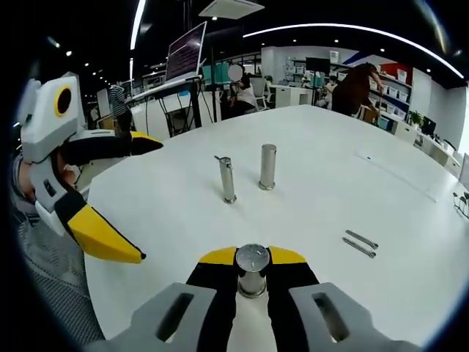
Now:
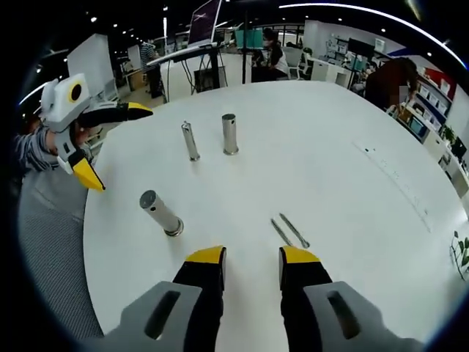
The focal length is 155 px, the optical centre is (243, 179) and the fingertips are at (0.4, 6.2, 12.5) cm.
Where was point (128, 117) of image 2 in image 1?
[131, 151]
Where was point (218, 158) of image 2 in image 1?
[257, 194]
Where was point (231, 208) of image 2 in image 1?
[303, 241]
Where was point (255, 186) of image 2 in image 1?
[311, 214]
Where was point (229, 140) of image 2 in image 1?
[268, 173]
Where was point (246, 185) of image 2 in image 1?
[303, 215]
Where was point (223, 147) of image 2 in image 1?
[258, 182]
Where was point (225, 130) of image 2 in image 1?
[264, 162]
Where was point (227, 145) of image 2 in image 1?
[266, 179]
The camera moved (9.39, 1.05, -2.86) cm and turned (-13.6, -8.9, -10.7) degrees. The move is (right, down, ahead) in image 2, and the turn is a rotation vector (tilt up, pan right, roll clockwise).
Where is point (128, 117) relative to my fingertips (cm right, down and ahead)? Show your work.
In image 1: (131, 151)
Lens distortion: too large to triangulate
Depth: about 18.5 cm
Right of the camera: about -18.6 cm
Down from the camera: about -10.0 cm
From the fingertips = (right, down, depth) - fingertips = (-18.6, -10.0, 18.5) - (0.4, 6.2, 12.5) = (-19.0, -16.2, 6.0) cm
If I closed now, would that point be between the fingertips? no
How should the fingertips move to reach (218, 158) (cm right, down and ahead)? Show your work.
In image 1: (257, 194)
Lens distortion: small
With the camera's turn undone = (257, 194) rotated by (13.6, 8.9, 10.7) degrees = (282, 162)
Shift in x = 282 - 218 = 64 px
Pixels from centre = 282 - 243 = 39 px
Depth = (focal length * move right - pixels from centre * move ahead) / shift = (155 * 9.39 - 39 * (-2.86)) / 64 = (1455.45 - (-111.54)) / 64 = 1566.99 / 64 = 24.5 cm
Right of the camera: about -4.1 cm
Down from the camera: about -3.4 cm
From the fingertips = (right, down, depth) - fingertips = (-4.1, -3.4, 24.5) - (0.4, 6.2, 12.5) = (-4.5, -9.6, 12.0) cm
If I closed now, would that point be between the fingertips? no
